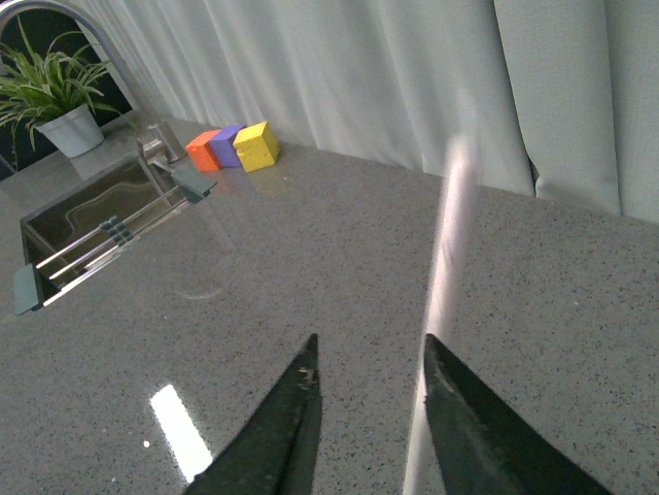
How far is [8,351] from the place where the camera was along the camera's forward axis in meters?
0.553

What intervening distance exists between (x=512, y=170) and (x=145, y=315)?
0.459 meters

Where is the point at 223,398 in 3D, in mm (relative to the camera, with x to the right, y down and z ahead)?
(-94, 130, 363)

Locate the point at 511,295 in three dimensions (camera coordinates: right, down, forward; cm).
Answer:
(15.7, 3.7, 35.4)

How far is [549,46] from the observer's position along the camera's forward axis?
303 millimetres

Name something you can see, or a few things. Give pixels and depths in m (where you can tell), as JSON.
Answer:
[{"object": "stick", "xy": [448, 249]}, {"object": "potted plant", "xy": [62, 93], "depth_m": 1.158}, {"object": "sink", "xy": [104, 228], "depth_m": 0.785}]

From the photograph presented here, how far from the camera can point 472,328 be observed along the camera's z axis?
34.1 cm

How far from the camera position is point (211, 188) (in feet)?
2.444

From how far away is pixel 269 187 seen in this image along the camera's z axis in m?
0.670

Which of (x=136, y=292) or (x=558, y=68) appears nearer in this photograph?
(x=558, y=68)

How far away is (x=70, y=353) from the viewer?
49.7 cm

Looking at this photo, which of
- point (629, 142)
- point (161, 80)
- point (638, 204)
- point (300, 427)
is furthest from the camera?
point (161, 80)

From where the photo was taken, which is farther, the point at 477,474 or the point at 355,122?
the point at 355,122

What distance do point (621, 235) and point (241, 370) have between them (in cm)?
36.4

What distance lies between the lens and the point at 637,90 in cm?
31.1

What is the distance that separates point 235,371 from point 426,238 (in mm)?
236

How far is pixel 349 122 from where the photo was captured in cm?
59.5

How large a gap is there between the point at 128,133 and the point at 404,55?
1085 millimetres
